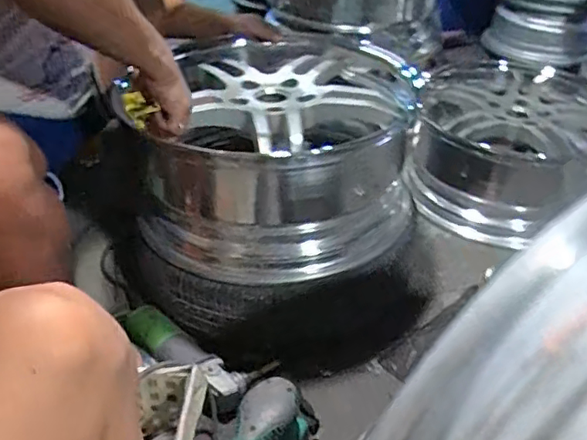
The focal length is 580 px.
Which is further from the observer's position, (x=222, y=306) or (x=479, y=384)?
(x=222, y=306)

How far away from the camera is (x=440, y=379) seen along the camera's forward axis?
34.4 centimetres

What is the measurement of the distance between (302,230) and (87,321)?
50.0 centimetres

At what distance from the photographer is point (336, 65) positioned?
1106 millimetres

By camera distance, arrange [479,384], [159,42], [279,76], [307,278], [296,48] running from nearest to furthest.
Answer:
[479,384], [159,42], [307,278], [279,76], [296,48]

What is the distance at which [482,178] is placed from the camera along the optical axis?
1221 mm

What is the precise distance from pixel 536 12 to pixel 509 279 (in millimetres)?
1597

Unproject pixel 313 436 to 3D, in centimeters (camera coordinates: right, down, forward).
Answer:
(3.0, 31.0, 82.6)

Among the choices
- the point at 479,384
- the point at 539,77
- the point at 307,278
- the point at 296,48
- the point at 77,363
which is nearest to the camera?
the point at 479,384

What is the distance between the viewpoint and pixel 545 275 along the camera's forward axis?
0.337 metres

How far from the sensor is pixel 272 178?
0.813 m

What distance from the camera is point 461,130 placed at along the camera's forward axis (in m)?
1.206

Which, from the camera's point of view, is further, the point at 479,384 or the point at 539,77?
the point at 539,77

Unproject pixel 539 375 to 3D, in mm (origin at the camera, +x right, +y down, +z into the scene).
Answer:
(138, 87, 315)

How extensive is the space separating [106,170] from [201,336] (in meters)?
0.687

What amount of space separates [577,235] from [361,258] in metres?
0.565

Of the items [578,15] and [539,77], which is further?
[578,15]

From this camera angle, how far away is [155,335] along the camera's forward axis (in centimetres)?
91.3

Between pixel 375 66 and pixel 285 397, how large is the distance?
694 mm

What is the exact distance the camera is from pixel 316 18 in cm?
154.2

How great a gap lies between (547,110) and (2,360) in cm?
123.5

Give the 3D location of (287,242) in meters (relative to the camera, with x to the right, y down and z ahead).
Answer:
(-0.008, 0.033, 0.866)

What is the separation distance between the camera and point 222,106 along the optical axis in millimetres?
927
